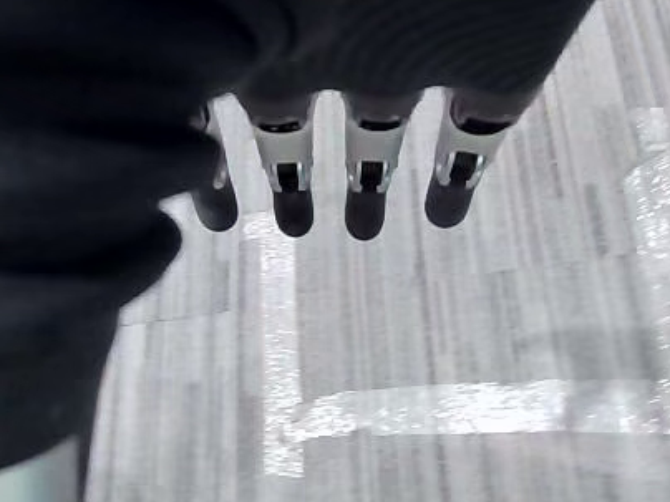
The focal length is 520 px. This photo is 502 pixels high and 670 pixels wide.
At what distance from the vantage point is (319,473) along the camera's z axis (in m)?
0.687

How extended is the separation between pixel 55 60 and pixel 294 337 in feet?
2.277

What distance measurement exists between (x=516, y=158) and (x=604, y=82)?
0.427 feet

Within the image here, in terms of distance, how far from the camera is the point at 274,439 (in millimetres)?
712

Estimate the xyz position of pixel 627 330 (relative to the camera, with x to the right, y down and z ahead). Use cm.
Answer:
(32.0, 8.8, 58.7)

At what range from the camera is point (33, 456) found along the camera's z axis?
0.062 m

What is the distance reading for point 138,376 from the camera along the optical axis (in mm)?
824

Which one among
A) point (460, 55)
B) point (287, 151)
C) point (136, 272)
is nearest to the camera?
point (136, 272)

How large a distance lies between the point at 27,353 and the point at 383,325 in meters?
0.650

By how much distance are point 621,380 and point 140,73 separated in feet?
2.101

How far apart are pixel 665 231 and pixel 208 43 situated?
2.148ft

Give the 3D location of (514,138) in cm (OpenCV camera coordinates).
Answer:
(22.7, -14.1, 67.8)

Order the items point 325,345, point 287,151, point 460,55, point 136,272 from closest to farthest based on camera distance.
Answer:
point 136,272, point 460,55, point 287,151, point 325,345

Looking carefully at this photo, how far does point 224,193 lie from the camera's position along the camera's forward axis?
20.2 centimetres

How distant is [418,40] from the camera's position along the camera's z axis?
8.9 centimetres

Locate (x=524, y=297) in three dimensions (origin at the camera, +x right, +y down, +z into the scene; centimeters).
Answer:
(22.6, 5.6, 63.3)

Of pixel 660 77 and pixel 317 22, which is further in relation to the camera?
pixel 660 77

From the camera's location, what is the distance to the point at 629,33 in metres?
0.655

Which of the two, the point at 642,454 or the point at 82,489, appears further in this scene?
the point at 642,454

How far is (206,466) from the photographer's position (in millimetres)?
746

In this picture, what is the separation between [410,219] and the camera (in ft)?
2.317

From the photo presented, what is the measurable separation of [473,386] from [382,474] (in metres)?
0.162

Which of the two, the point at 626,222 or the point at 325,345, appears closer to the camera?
the point at 626,222
